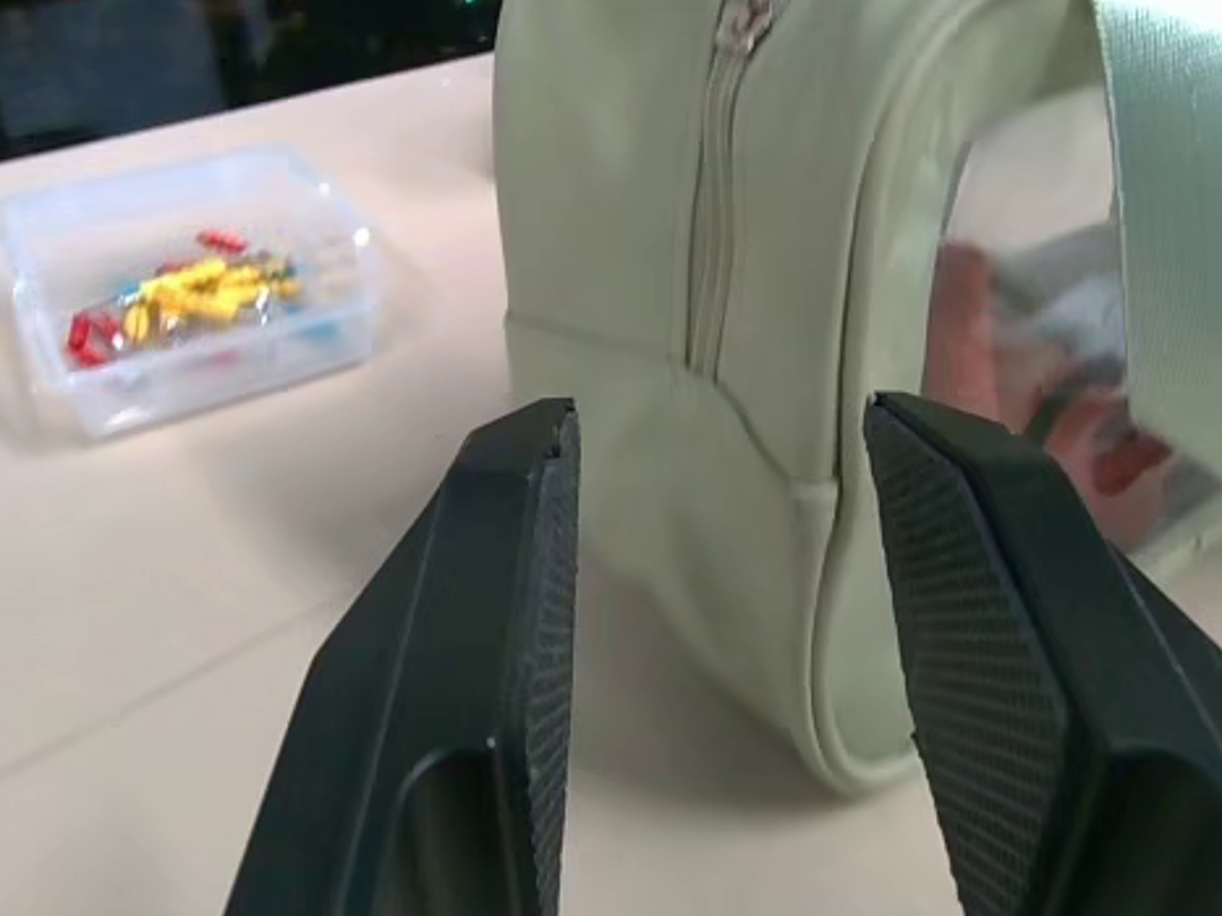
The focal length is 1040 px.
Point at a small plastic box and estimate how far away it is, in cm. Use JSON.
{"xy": [85, 239], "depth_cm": 42.6}
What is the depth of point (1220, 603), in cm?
23.1
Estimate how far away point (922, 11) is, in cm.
14.1
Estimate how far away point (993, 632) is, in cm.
6.8
